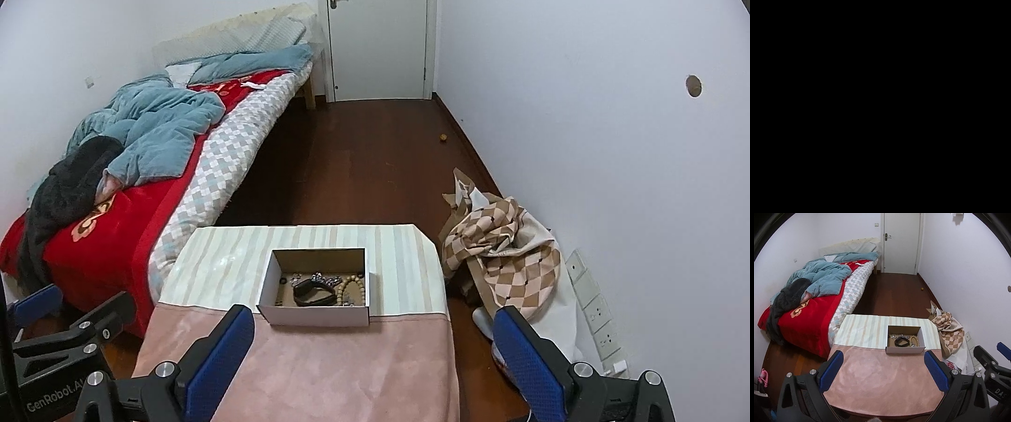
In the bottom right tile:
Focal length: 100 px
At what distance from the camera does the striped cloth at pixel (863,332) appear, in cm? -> 54
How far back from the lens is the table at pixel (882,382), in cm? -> 37
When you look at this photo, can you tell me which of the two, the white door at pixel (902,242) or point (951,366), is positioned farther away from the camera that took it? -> white door at pixel (902,242)
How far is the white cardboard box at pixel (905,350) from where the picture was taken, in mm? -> 430
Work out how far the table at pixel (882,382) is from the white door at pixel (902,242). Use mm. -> 2467
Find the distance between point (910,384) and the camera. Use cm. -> 35
